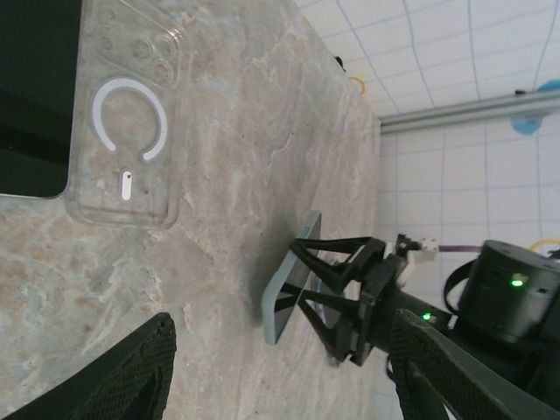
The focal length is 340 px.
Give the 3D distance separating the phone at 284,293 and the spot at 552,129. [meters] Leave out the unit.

0.630

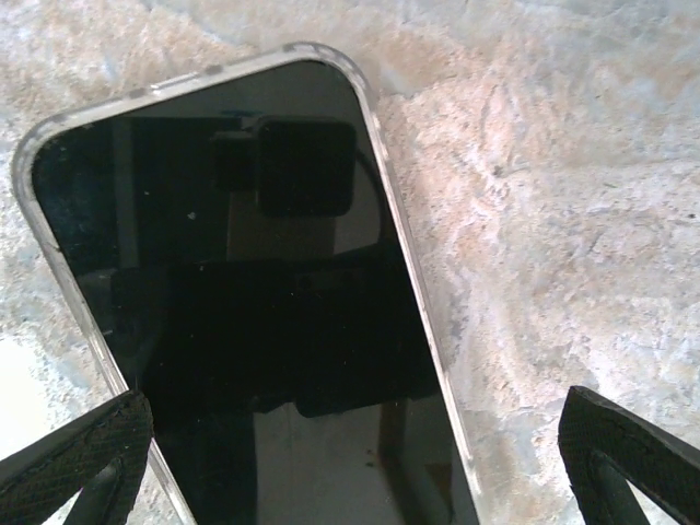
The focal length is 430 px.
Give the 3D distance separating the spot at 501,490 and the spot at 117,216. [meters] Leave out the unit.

0.137

